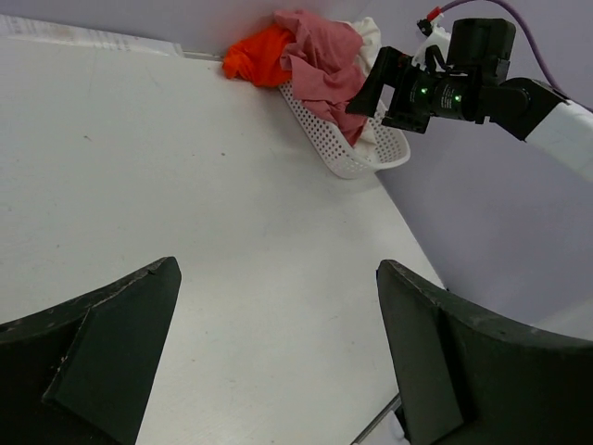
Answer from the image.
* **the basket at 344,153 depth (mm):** 705
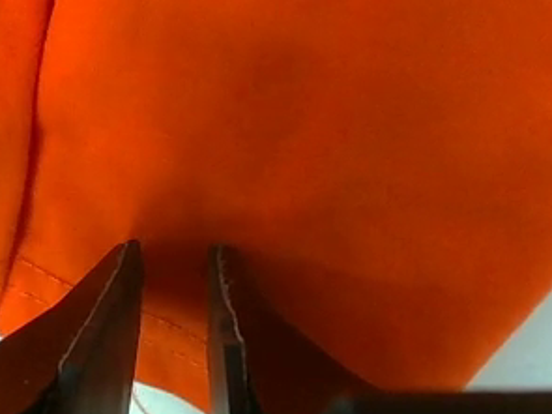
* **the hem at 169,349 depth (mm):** 165
